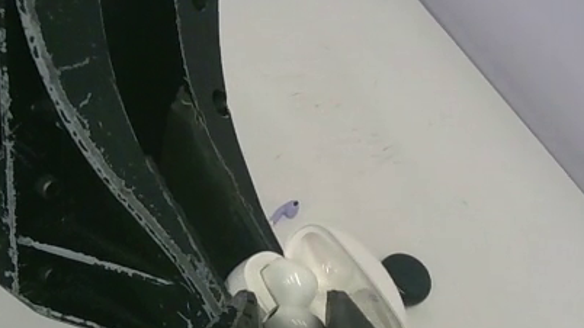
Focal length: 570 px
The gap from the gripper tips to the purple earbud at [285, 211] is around 13.9 inches.
